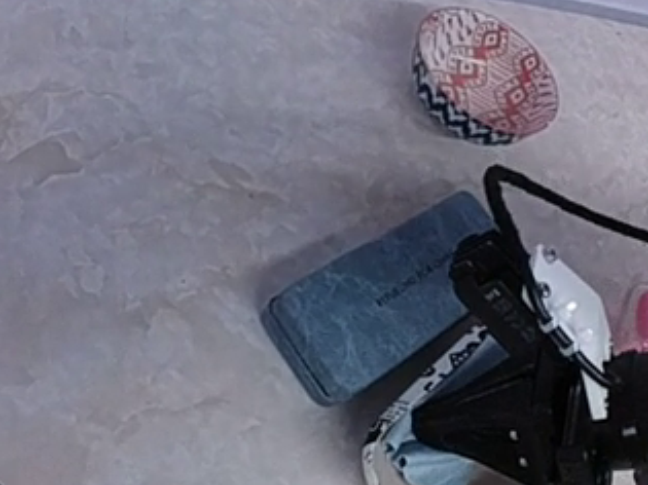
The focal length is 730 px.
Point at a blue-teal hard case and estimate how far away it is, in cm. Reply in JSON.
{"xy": [379, 294], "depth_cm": 39.2}
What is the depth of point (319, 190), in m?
0.46
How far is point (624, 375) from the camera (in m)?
0.29
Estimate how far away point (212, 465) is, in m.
0.34
